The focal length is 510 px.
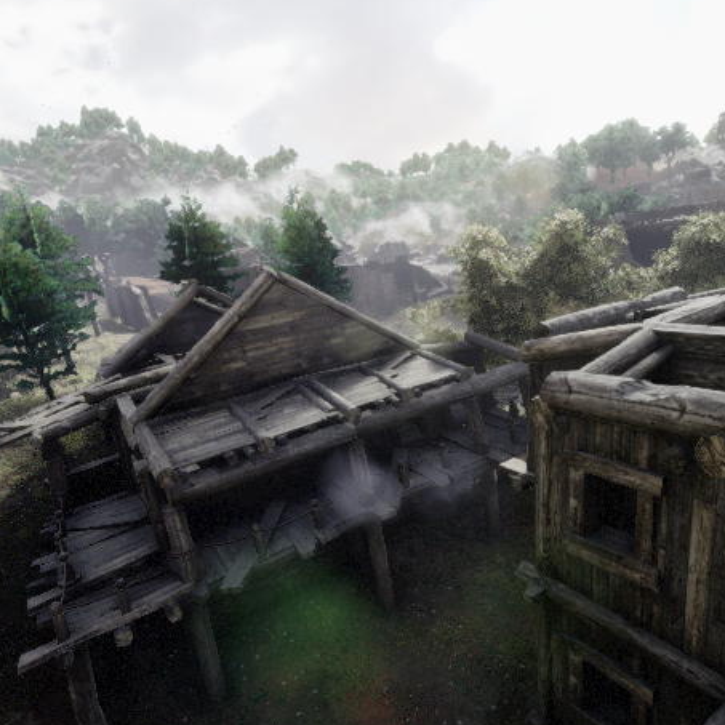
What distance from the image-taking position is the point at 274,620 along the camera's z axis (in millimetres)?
13716

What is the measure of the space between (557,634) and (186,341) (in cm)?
2352

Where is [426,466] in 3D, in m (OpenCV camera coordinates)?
(1.93, 3.13, 14.95)

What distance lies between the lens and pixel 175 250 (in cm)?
3884

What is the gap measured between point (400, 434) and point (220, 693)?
30.5 ft

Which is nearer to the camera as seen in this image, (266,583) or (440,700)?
(440,700)

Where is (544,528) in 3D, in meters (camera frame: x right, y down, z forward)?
(2.52, 2.30, 6.74)

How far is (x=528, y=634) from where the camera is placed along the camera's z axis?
12348 mm

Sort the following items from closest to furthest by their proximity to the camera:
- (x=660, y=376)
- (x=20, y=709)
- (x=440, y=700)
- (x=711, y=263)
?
(x=660, y=376), (x=440, y=700), (x=20, y=709), (x=711, y=263)

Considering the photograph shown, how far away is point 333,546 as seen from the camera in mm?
15194

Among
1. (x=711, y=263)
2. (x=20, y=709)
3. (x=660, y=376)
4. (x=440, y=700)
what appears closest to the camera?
(x=660, y=376)

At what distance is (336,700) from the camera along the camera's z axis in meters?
11.4

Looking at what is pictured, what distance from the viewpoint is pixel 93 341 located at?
1850 inches

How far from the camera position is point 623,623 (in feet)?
19.0

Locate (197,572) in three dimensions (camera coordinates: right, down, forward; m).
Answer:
(-3.59, 4.64, 11.20)

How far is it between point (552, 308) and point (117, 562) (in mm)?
14607

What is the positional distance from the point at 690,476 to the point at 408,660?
9670mm

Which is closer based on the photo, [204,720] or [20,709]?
[204,720]

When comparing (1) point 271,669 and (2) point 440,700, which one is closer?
(2) point 440,700

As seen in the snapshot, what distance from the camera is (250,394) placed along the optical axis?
45.8 ft

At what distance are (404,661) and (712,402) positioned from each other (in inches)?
416

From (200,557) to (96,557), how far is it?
3001mm

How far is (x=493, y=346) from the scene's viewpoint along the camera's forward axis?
55.4ft
